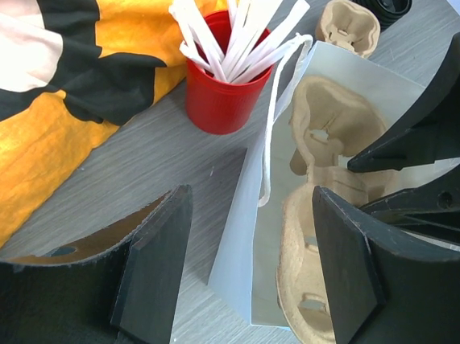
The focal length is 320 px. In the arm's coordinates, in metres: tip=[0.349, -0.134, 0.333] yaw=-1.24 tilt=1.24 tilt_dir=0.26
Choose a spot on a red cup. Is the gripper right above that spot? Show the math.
Red cup: at (219, 107)
Spot straight below the gripper: (208, 243)
Gap right in the picture ≈ 0.001 m
Gap up in the picture ≈ 0.162 m
Picture right, in the arm's axes = (cos(yaw), sin(yaw)) = (cos(-1.24), sin(-1.24)) = (0.325, -0.946)
Picture up, in the arm's axes = (-sin(yaw), cos(yaw)) = (0.946, 0.325)
Move = gap right * picture right + gap up * picture up = 0.001 * (0.325, -0.946) + 0.162 * (0.946, 0.325) = (0.154, 0.052) m
Goal = tip + move = (0.349, -0.134) + (0.154, 0.052) = (0.503, -0.082) m
Distance to move = sqrt(0.154^2 + 0.052^2) = 0.163 m
Lined up (within 0.02 m)? 0.163 >= 0.02, so no
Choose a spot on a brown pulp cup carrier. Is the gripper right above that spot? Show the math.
Brown pulp cup carrier: at (325, 106)
Spot straight below the gripper: (208, 243)
Gap right in the picture ≈ 0.085 m
Gap up in the picture ≈ 0.103 m
Picture right, in the arm's axes = (cos(yaw), sin(yaw)) = (cos(-1.24), sin(-1.24)) = (0.325, -0.946)
Picture up, in the arm's axes = (-sin(yaw), cos(yaw)) = (0.946, 0.325)
Move = gap right * picture right + gap up * picture up = 0.085 * (0.325, -0.946) + 0.103 * (0.946, 0.325) = (0.125, -0.047) m
Goal = tip + move = (0.349, -0.134) + (0.125, -0.047) = (0.474, -0.181) m
Distance to move = sqrt(0.125^2 + (-0.047)^2) = 0.134 m
Lined up (within 0.02 m)? 0.134 >= 0.02, so no
